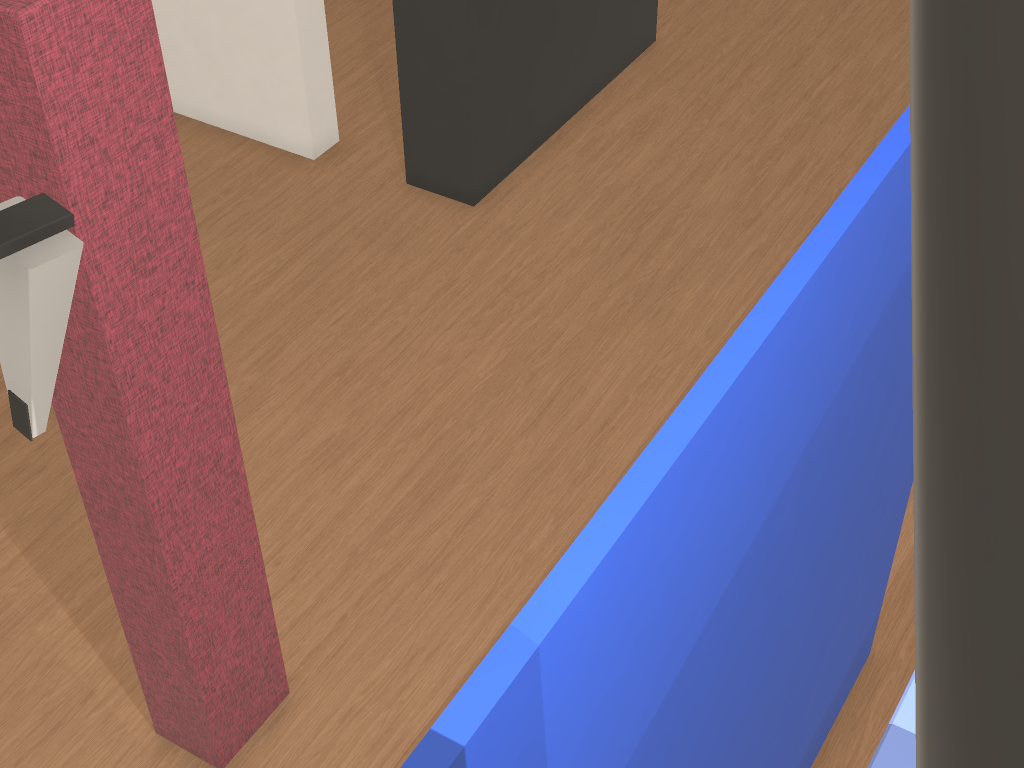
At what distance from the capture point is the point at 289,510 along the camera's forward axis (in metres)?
2.229

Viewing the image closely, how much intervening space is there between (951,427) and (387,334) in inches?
89.62

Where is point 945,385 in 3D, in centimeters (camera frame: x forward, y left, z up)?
(29.8, -9.2, 0.0)

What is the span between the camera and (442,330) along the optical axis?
8.400 feet

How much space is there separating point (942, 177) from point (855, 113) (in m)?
2.970

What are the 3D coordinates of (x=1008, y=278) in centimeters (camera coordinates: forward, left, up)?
(26.5, -9.4, 2.0)

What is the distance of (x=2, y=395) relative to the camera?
8.021 feet

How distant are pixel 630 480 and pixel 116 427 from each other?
2.654 feet

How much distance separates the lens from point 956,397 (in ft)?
0.971

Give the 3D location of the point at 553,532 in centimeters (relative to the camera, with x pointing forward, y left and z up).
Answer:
(218.5, -6.5, -23.2)

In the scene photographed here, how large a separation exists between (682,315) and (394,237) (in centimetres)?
60.5

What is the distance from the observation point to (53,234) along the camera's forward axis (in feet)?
1.629

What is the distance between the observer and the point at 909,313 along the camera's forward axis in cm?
133.6

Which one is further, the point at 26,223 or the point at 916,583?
the point at 26,223

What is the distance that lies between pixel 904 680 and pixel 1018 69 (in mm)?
1849

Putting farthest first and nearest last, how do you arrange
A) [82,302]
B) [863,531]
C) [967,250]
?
[863,531] → [82,302] → [967,250]

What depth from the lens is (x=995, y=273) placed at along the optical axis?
267 millimetres

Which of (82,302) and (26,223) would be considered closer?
(26,223)

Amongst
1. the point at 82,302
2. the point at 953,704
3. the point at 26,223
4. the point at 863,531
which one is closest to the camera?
the point at 953,704

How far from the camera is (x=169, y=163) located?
1.365 meters

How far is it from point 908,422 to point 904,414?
4.9cm

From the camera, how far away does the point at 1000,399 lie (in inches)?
11.18
